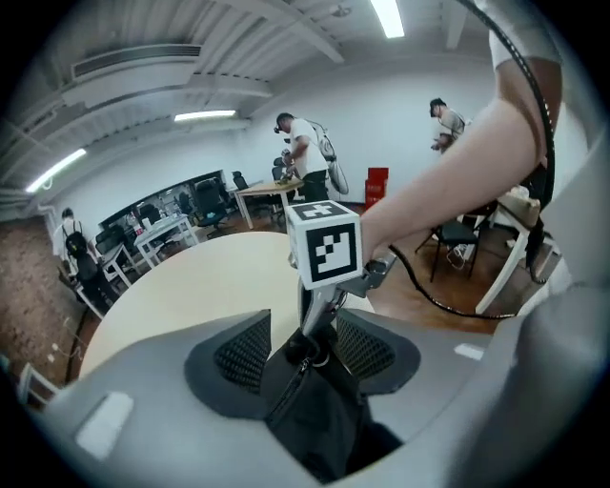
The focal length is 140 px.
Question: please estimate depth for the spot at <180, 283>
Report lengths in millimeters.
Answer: Roughly 415 mm.

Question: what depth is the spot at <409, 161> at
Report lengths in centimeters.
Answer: Maybe 184.3 cm.

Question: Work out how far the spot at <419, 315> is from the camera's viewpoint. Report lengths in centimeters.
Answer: About 82.5 cm from the camera.

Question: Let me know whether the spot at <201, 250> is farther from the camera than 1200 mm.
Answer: No

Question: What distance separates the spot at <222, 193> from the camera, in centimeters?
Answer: Estimated at 328.9 cm.

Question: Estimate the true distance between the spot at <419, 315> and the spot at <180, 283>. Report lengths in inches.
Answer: Around 56.1 in, point to point.

